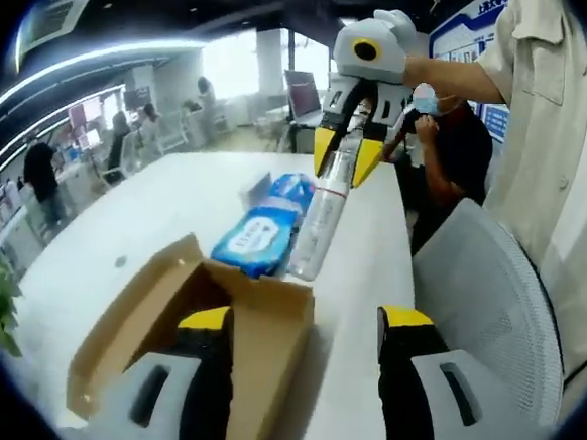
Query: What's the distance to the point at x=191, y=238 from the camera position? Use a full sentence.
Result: The estimated depth of the point at x=191, y=238 from the camera is 27.2 cm.
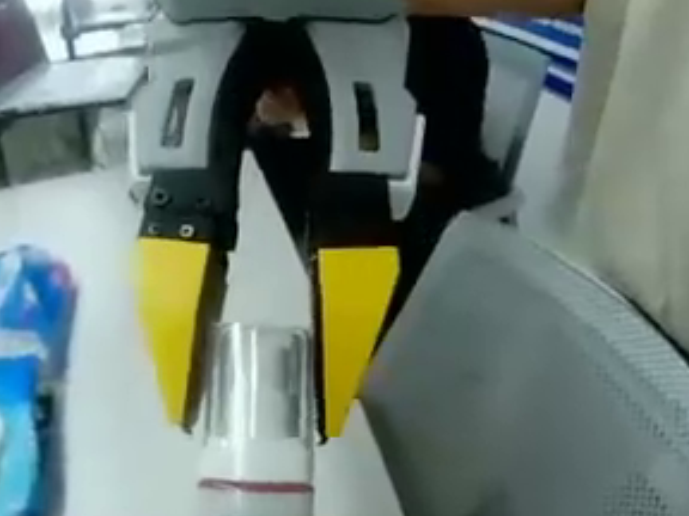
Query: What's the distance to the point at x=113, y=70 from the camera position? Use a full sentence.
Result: The estimated depth of the point at x=113, y=70 from the camera is 85.7 cm.
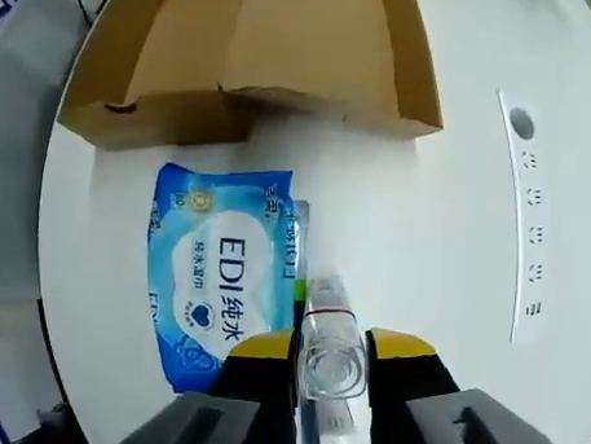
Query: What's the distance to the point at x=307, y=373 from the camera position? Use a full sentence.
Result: The estimated depth of the point at x=307, y=373 from the camera is 9.6 cm.
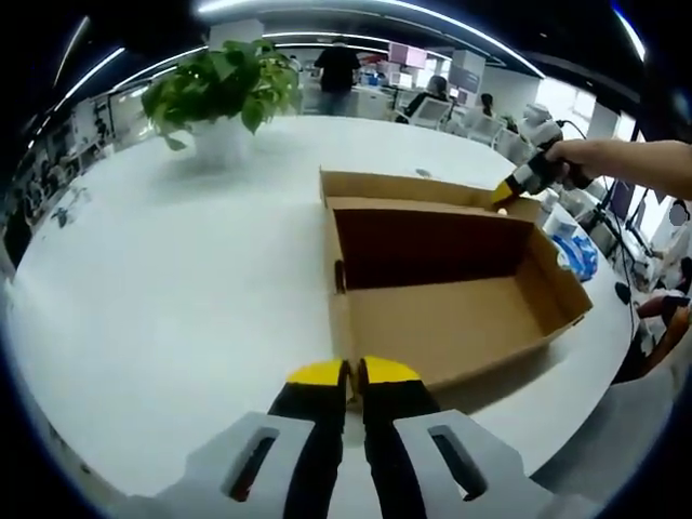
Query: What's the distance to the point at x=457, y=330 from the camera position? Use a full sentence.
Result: The estimated depth of the point at x=457, y=330 from the camera is 20.7 cm.
